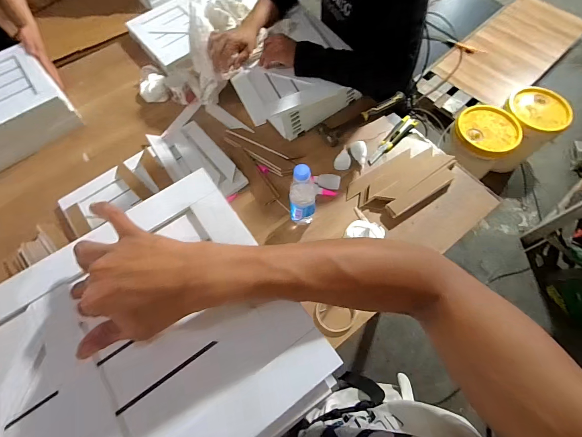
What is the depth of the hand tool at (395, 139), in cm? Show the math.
Opposite edges: (368, 164), (414, 118)
Real size across the line of sight ≈ 18.2 cm
Size in pixels = √((414 - 368)² + (164 - 118)²) = 65 px
Focal length ≈ 300 px
Distance = focal length · real size / size in pixels = 300 · 18.2 / 65 = 84.0 cm
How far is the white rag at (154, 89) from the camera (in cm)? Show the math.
Opposite edges: (139, 91), (169, 91)
Real size across the line of sight ≈ 9.6 cm
Size in pixels = 169 - 139 = 30 px
Distance = focal length · real size / size in pixels = 300 · 9.6 / 30 = 96.0 cm
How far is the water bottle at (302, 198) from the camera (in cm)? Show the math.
Opposite edges: (302, 163), (302, 224)
Real size across the line of sight ≈ 13.6 cm
Size in pixels = 224 - 163 = 61 px
Distance = focal length · real size / size in pixels = 300 · 13.6 / 61 = 66.9 cm
